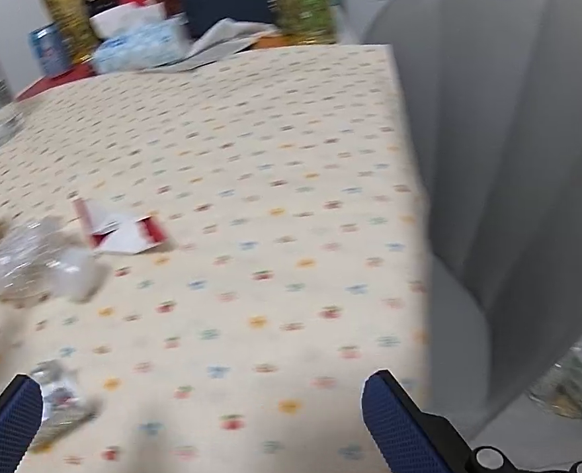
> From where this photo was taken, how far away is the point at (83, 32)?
Approximately 719 millimetres.
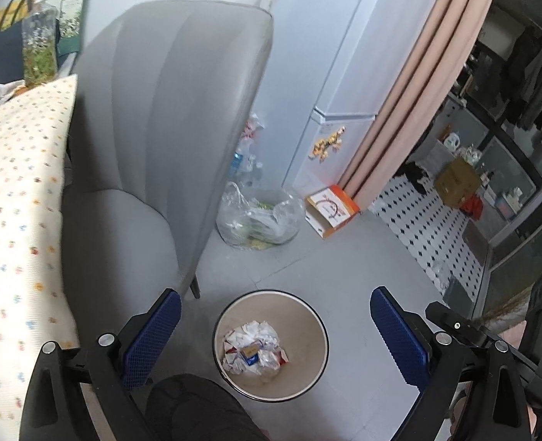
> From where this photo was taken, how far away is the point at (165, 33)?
Approximately 316 millimetres.
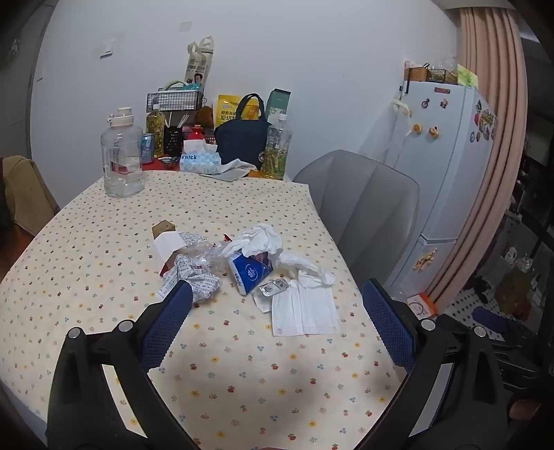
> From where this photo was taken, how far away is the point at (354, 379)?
Approximately 187 millimetres.
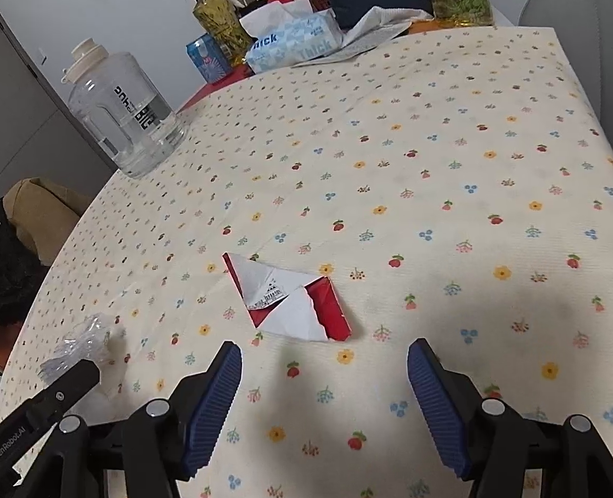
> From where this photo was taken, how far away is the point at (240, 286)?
Approximately 172 millimetres.
